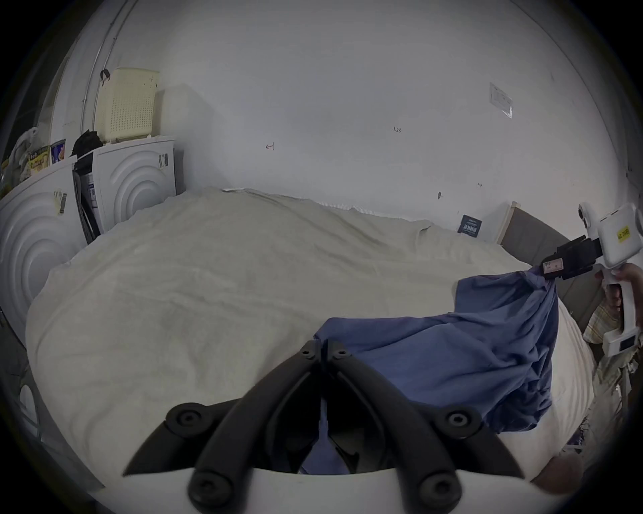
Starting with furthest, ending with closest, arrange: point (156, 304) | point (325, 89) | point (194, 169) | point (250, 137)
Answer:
point (194, 169) → point (250, 137) → point (325, 89) → point (156, 304)

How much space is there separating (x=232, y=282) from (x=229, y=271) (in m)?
0.04

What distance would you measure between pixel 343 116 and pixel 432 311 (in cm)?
94.5

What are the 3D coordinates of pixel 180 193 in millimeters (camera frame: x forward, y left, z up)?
(1051, 995, 450)

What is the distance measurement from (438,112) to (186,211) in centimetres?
130.1

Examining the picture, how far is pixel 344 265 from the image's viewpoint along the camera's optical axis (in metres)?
0.45

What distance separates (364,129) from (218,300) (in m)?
0.97

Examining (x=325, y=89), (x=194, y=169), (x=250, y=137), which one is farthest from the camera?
(x=194, y=169)

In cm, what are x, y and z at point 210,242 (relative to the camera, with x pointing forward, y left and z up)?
(44.6, 29.3, 4.0)

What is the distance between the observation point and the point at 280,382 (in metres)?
0.07

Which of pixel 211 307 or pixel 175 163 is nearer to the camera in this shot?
pixel 211 307

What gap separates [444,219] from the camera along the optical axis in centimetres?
100.0

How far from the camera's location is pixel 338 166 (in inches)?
36.41

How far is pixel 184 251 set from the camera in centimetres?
39.4

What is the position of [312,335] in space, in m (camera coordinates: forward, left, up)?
(0.274, 0.015, -0.118)

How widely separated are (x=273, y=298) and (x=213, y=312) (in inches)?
4.27

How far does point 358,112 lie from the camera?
2.529 ft

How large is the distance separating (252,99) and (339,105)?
470 millimetres

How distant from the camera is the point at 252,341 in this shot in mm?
248

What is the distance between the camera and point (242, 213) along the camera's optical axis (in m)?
0.63

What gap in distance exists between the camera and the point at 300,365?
0.262 feet

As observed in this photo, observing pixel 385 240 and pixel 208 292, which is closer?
pixel 208 292

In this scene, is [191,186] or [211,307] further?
[191,186]
